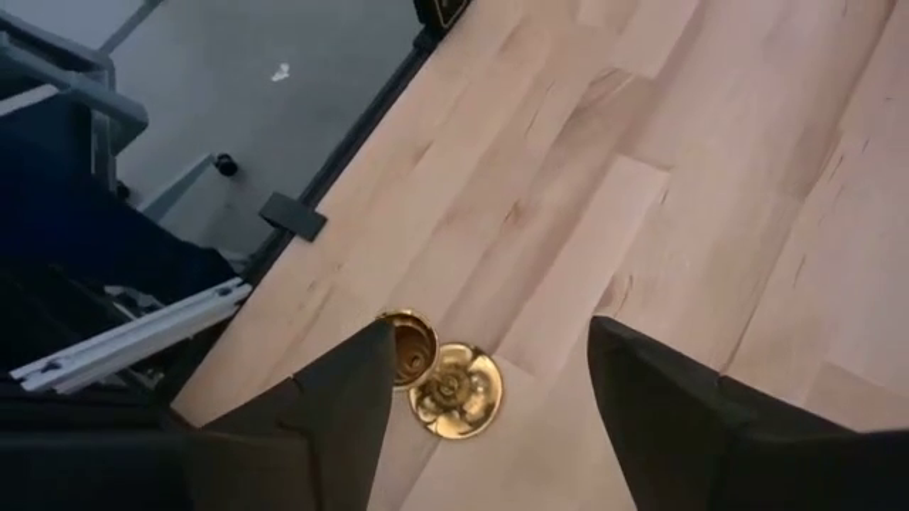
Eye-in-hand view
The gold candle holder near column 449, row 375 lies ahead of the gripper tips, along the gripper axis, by 18.1 centimetres.
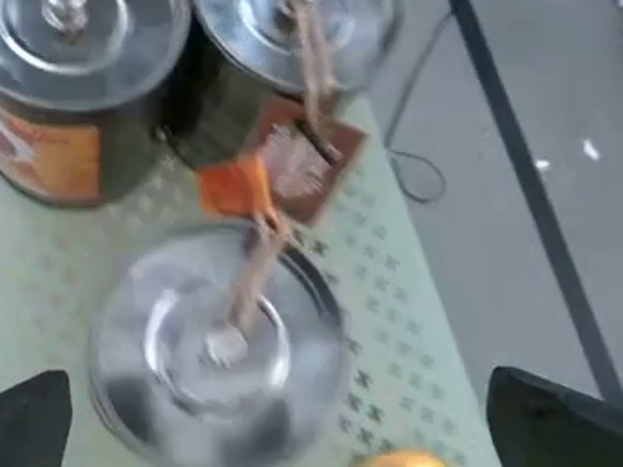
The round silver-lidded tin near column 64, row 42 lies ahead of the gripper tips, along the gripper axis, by 9.9 centimetres.
